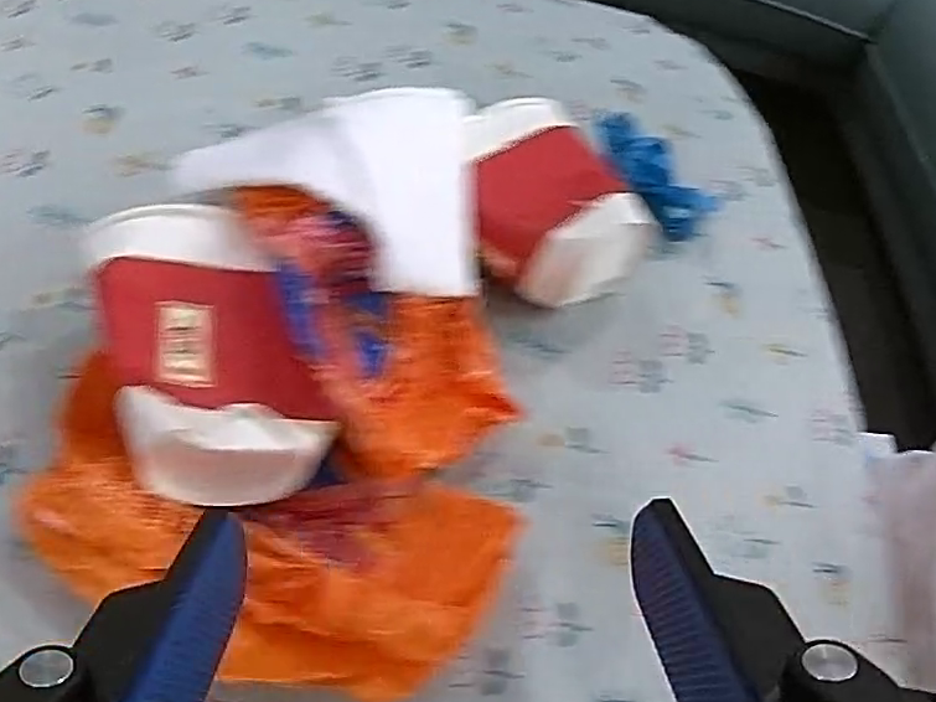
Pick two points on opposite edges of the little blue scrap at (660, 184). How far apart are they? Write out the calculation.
Actual size ≈ 7.3 cm
Endpoints: (603, 114), (700, 232)
Size in pixels = √((700 - 603)² + (232 - 114)²) = 153 px
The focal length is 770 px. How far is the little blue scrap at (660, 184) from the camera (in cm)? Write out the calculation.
Distance from the camera = focal length × actual size / size in pixels = 770 × 7.3 / 153 = 36.7 cm
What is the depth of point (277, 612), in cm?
20.2
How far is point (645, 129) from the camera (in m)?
0.385
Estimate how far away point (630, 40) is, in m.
0.433
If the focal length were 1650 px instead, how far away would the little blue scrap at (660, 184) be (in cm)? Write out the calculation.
Distance from the camera = focal length × actual size / size in pixels = 1650 × 7.3 / 153 = 78.7 cm
